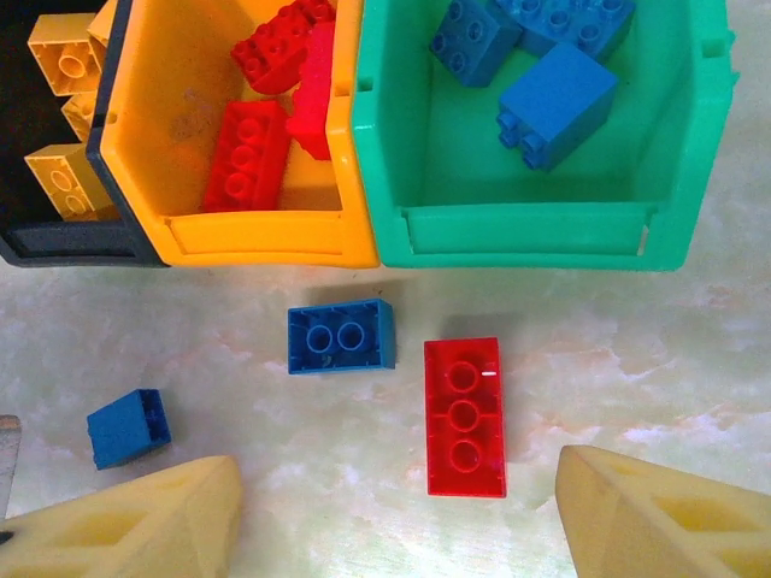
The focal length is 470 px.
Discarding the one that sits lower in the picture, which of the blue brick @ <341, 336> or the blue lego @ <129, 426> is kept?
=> the blue brick
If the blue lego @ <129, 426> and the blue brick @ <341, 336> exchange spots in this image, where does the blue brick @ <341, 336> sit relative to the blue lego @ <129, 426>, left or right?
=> left
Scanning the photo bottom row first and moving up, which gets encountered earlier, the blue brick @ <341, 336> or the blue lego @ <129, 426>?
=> the blue lego
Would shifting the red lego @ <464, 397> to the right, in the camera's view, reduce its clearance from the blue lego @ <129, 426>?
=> no
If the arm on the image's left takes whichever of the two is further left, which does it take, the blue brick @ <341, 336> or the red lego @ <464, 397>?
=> the blue brick
